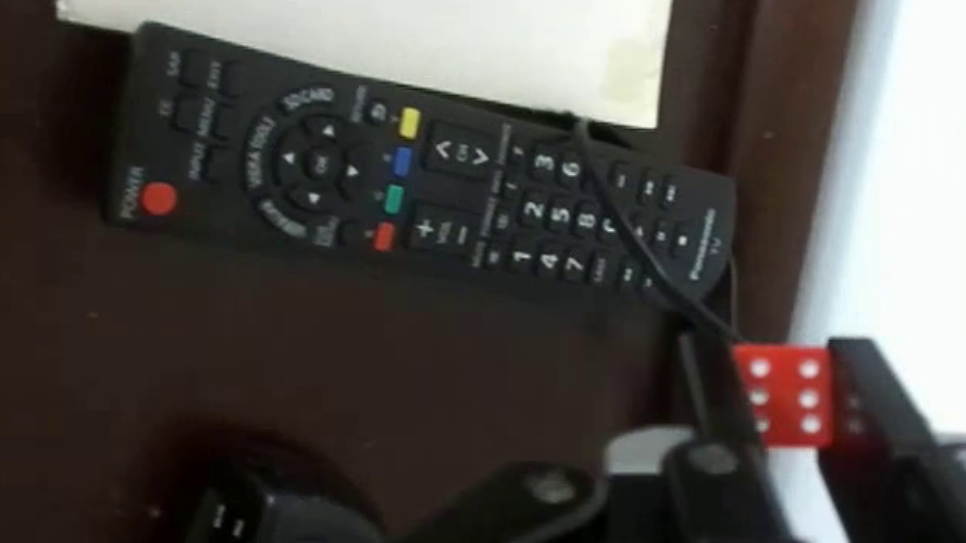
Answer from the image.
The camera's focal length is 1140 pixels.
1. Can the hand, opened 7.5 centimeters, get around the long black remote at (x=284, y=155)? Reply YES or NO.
YES
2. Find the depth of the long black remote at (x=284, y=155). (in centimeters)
29.6 centimeters
